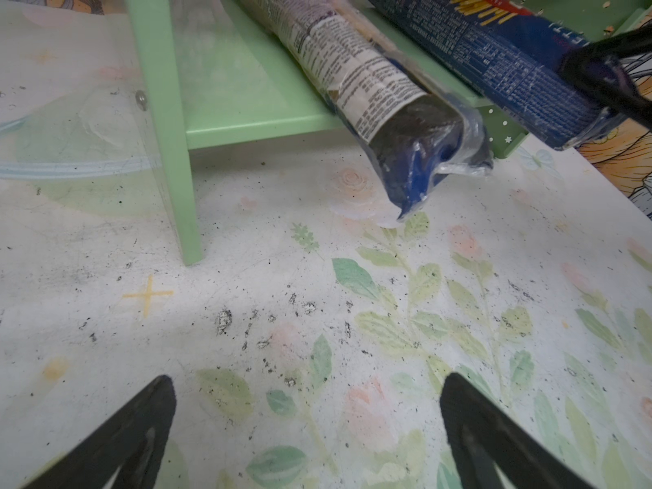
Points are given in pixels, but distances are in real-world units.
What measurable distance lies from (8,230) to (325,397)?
26.5cm

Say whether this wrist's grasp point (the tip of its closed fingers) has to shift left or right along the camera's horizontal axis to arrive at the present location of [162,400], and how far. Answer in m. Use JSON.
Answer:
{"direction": "left", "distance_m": 0.044}

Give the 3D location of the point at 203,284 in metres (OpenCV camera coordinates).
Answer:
(-0.101, 0.030, 0.219)

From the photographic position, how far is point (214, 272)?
226 mm

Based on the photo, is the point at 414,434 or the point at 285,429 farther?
the point at 414,434

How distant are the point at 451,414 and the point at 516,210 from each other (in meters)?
0.401

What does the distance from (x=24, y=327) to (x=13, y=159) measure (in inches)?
6.02

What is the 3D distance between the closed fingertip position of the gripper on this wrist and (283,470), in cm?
11.8

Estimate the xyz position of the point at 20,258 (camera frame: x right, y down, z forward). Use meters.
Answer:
(-0.223, 0.009, 0.187)

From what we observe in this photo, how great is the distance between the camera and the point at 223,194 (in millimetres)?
272

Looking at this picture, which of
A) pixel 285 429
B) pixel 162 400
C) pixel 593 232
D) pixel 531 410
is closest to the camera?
pixel 162 400

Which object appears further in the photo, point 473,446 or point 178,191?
point 178,191

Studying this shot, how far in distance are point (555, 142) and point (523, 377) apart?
0.192m

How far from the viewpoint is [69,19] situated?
34.6cm

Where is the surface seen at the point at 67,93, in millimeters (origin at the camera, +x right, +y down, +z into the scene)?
(-283, -154, 278)

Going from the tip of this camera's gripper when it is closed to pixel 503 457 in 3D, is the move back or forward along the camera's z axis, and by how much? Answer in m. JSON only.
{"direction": "back", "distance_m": 0.021}

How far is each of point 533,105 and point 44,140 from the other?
1.416 ft

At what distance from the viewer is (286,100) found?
0.542ft

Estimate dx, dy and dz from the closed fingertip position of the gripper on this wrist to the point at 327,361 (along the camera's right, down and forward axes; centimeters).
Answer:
(0.7, 3.7, 12.3)

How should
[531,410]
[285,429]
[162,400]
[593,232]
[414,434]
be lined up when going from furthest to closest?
[593,232]
[531,410]
[414,434]
[285,429]
[162,400]

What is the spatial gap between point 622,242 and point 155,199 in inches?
25.45

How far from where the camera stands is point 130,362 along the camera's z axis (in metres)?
0.177

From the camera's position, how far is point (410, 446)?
0.675 feet

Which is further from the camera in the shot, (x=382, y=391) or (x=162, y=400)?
(x=382, y=391)

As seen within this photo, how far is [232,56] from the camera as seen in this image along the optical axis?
6.82 inches

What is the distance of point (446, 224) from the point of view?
1.137ft

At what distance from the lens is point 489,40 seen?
23.7 cm
